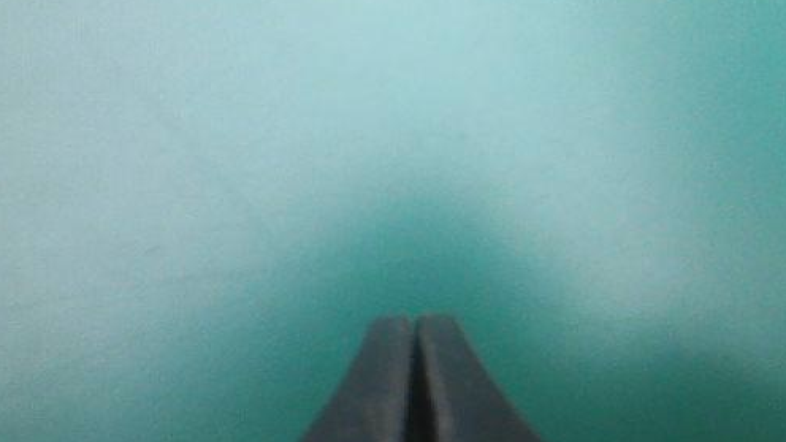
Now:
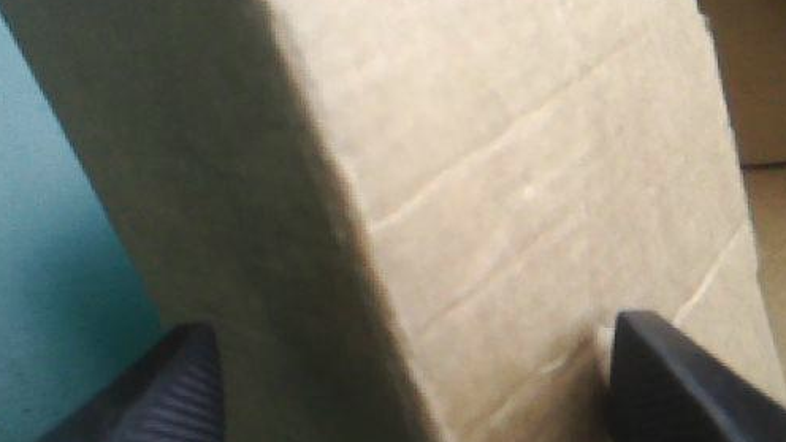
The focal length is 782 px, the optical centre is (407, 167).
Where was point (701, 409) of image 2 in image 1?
on the gripper
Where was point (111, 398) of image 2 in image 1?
on the gripper
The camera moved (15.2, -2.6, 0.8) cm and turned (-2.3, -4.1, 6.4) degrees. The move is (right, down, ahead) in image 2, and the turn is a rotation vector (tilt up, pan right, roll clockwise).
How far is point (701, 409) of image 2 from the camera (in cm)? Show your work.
Same point in image 1: it moves with the camera, so can't triangulate
Depth by eye ≈ 8.8 cm
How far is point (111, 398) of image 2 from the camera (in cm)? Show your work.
Same point in image 1: it moves with the camera, so can't triangulate
Depth by eye ≈ 9.3 cm
